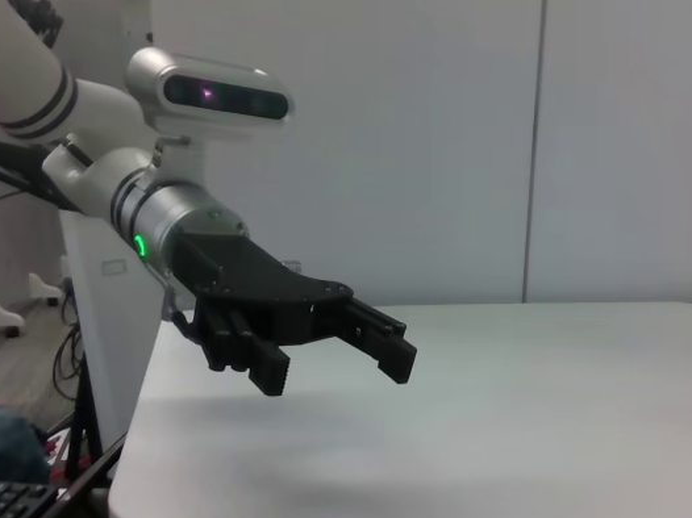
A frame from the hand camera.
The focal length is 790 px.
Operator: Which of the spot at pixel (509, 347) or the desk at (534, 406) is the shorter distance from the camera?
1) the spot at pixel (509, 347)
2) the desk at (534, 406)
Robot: 2
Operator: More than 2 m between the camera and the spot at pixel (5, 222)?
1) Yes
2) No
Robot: 1
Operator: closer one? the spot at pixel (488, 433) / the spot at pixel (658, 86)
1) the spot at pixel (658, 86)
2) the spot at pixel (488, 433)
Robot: 2
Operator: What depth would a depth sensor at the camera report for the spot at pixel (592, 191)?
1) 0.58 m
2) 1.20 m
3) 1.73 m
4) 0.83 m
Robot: 4
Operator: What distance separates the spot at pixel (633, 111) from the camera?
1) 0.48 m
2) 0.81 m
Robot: 2
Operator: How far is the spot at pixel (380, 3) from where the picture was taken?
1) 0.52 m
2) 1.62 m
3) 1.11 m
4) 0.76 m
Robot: 4
